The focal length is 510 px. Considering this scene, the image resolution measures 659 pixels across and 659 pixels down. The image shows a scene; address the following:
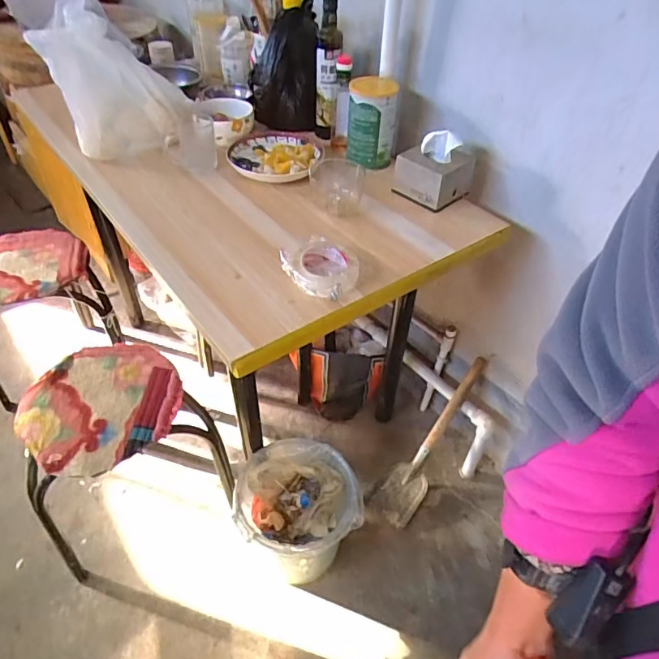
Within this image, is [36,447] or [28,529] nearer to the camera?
[36,447]

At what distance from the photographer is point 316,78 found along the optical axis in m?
1.049

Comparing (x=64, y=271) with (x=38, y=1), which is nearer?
(x=38, y=1)

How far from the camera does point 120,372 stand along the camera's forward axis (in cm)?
100.9

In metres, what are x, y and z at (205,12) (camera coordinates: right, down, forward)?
(-0.293, -0.751, 1.203)

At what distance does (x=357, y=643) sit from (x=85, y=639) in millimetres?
561

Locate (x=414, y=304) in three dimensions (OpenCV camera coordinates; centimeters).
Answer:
(20.8, -6.1, 124.6)

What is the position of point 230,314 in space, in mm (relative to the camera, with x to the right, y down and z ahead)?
(-145, -22, 742)

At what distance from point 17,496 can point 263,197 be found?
0.928 metres

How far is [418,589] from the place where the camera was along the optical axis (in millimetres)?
1153

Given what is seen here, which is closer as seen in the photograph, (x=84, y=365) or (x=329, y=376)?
(x=84, y=365)

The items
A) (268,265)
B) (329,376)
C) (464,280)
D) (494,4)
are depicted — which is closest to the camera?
(268,265)

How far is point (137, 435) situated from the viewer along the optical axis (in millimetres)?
917

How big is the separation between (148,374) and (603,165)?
36.18 inches

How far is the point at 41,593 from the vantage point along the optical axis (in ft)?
3.589

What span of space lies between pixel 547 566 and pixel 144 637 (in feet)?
3.143

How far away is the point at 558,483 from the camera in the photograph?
0.393 metres

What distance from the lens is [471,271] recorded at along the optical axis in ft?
3.706

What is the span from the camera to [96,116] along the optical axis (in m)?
0.963

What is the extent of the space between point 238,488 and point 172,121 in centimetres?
75.8

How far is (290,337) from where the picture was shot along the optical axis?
71.4 centimetres

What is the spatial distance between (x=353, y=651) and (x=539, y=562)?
32.05 inches

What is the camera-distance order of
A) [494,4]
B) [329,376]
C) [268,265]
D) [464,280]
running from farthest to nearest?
[329,376], [464,280], [494,4], [268,265]
